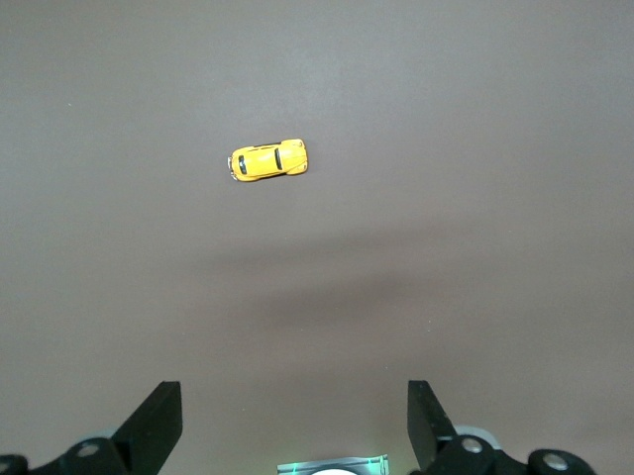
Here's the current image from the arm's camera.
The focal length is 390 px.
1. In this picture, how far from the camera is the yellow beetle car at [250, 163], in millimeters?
approx. 517 mm
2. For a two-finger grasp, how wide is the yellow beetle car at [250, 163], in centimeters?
approx. 4.2 cm
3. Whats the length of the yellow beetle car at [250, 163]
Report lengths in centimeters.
approx. 11.0 cm
